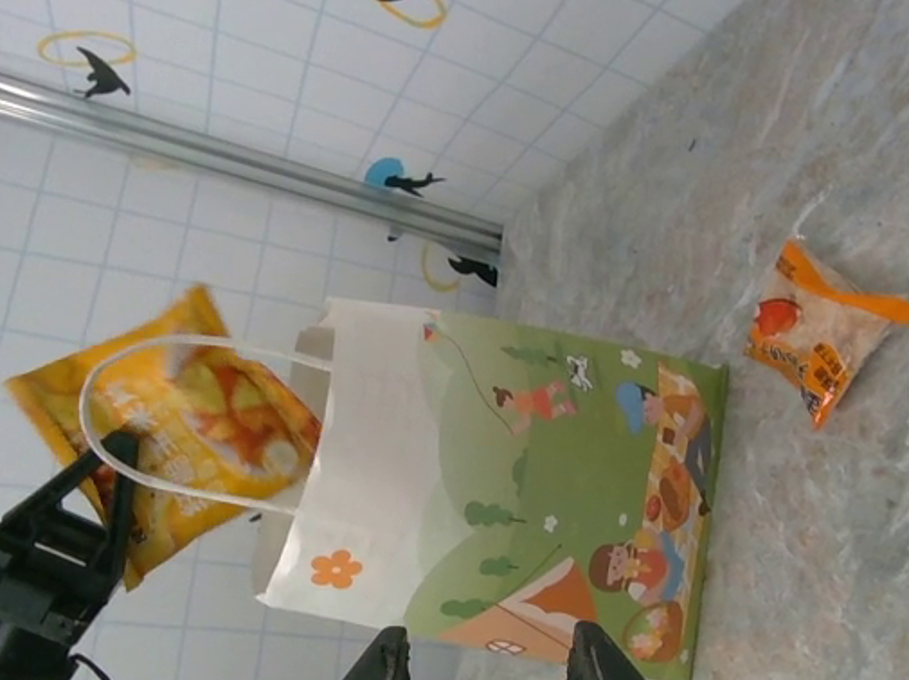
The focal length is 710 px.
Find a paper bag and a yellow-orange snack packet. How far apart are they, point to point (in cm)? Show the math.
Paper bag: pixel (510, 488), depth ~ 36.1 cm
Yellow-orange snack packet: pixel (818, 326), depth ~ 37.5 cm
Gap across the image ~ 18.6 cm
Depth gap = 37.5 - 36.1 = 1.4 cm
Distance = sqrt(gap across the image**2 + depth gap**2) = sqrt(18.6**2 + 1.4**2) = 18.7 cm
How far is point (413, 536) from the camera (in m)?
0.345
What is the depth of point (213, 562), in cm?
76.7
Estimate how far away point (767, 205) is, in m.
0.460
